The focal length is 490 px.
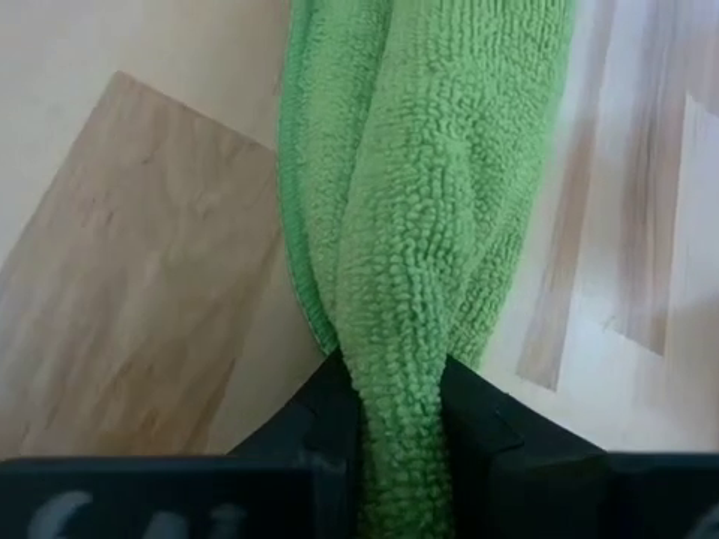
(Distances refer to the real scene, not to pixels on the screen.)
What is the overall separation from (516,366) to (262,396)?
65mm

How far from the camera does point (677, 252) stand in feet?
0.52

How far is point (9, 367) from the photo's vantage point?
0.256 feet

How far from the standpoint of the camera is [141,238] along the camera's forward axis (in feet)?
0.30

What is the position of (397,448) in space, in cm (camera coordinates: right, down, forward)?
(0.6, 2.9, 7.9)

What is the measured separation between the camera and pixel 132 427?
8.5 centimetres

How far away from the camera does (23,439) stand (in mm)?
77

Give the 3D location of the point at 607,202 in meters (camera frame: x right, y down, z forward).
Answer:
(0.074, -0.020, 0.148)

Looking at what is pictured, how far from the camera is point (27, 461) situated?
34 millimetres

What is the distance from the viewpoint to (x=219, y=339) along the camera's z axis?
0.307 feet

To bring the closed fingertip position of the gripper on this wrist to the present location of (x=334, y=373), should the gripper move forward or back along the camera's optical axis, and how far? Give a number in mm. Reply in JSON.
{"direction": "back", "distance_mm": 25}

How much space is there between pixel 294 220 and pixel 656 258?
0.12m

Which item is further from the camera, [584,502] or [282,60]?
[282,60]

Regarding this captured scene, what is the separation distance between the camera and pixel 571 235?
139mm

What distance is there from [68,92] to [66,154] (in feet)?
0.04

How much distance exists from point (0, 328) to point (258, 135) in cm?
6.1

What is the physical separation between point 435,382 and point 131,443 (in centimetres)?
5.5

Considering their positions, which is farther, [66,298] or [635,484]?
[66,298]

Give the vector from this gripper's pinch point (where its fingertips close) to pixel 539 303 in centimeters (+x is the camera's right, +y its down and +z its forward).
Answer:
(4.3, -1.1, 2.0)

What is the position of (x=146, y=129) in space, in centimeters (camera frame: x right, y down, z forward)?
(-4.2, -2.8, 9.4)

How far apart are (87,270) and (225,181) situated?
0.03m

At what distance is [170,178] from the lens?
0.310 ft

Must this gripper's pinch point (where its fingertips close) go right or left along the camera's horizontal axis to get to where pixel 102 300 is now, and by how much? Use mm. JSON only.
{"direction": "left", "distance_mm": 52}

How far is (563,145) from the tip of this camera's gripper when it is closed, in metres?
0.09

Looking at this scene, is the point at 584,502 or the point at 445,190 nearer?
the point at 584,502
